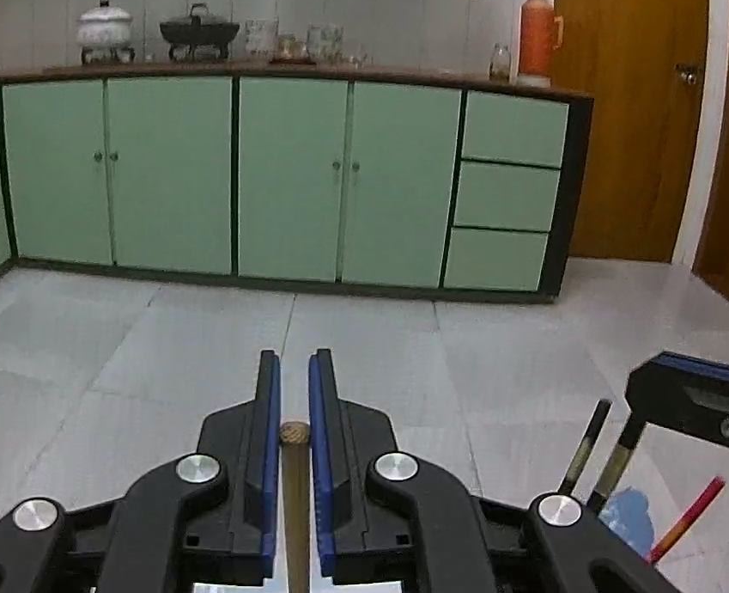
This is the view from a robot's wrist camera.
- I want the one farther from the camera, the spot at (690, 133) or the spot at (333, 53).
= spot at (690, 133)
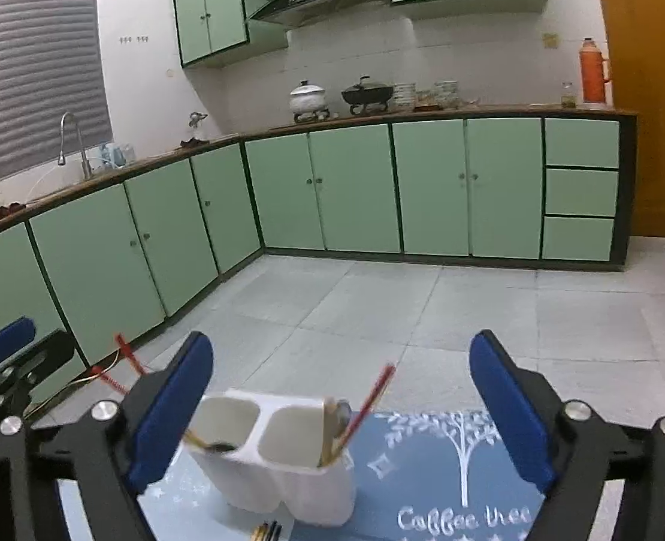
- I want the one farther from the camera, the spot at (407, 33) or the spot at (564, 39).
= spot at (407, 33)
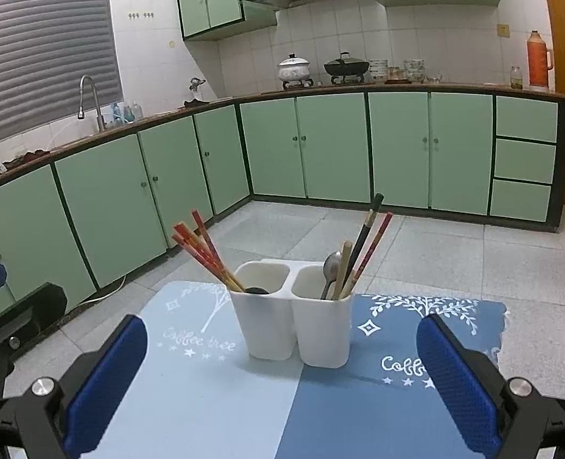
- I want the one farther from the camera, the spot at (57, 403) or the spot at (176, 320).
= spot at (176, 320)
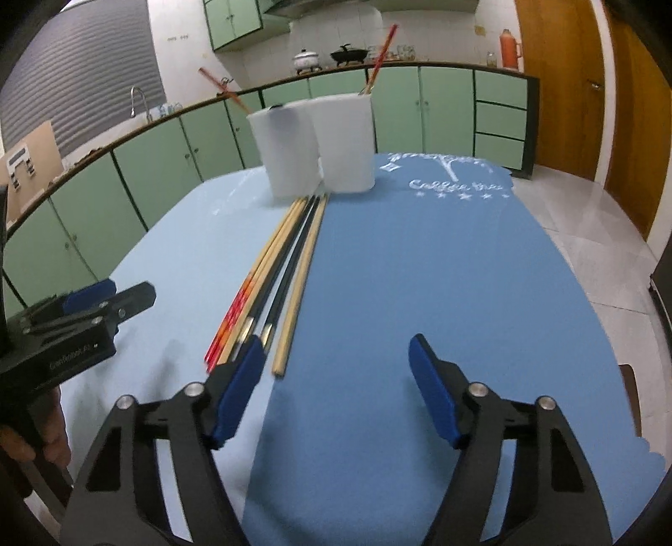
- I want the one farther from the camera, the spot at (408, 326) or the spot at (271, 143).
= spot at (271, 143)
